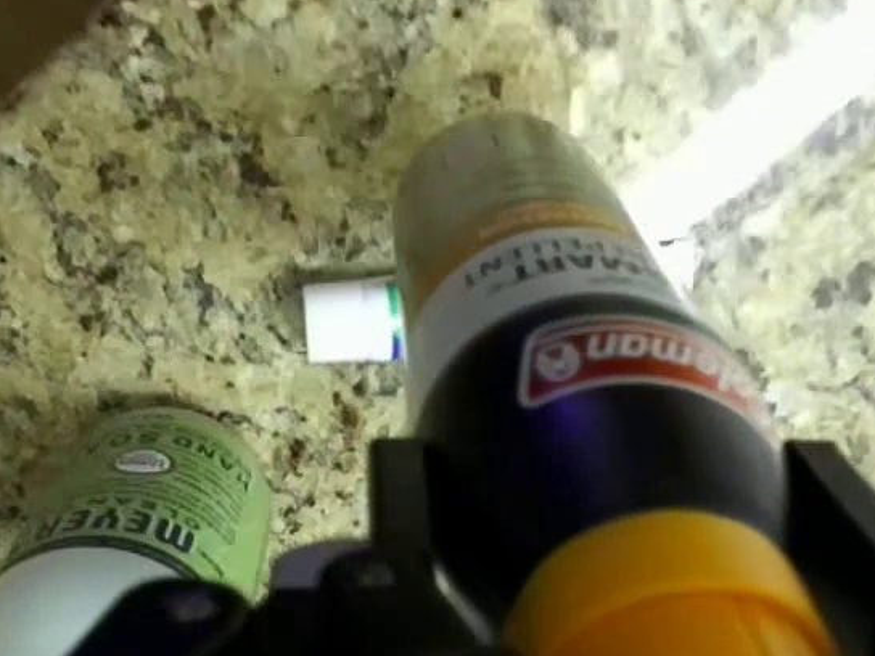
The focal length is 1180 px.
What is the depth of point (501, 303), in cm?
17.5
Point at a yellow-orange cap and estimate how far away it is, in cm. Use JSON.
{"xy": [665, 627], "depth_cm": 11.9}
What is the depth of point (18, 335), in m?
0.37
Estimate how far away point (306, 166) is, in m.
0.35
